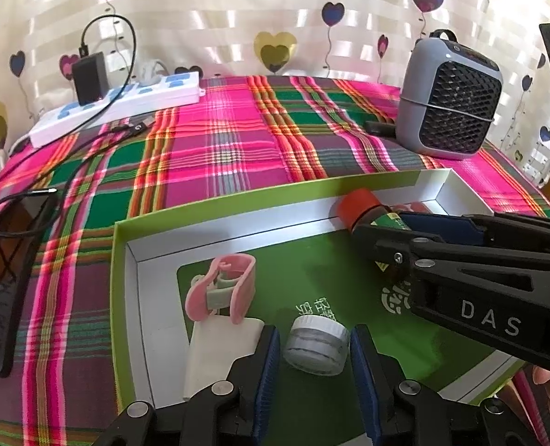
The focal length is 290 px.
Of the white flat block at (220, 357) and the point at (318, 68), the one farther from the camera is the point at (318, 68).
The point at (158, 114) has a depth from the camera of 0.31 m.
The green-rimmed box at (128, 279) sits 0.14 m from the camera.
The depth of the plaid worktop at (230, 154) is 0.24 m.
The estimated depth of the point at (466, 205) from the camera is 0.18 m.
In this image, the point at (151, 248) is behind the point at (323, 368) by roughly 0.05 m.
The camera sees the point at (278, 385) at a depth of 0.11 m.
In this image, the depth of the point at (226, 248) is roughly 0.17 m.
